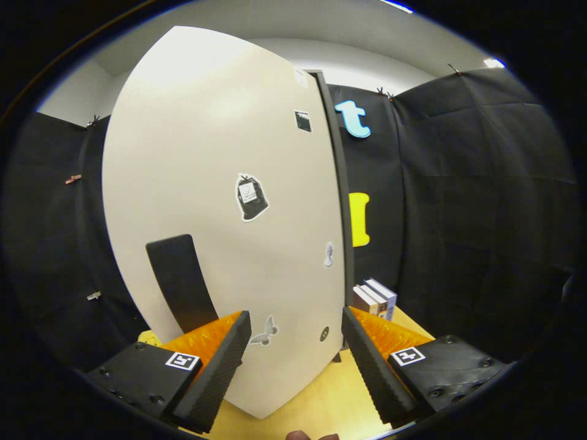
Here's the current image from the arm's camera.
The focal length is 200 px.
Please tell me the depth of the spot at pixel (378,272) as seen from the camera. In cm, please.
103.8 centimeters.
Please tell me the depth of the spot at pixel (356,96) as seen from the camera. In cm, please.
91.8 centimeters.
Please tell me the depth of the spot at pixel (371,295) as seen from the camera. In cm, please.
57.0 centimeters.
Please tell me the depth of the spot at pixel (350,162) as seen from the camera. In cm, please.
93.1 centimeters.
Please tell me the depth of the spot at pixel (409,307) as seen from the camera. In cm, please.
99.6 centimeters.
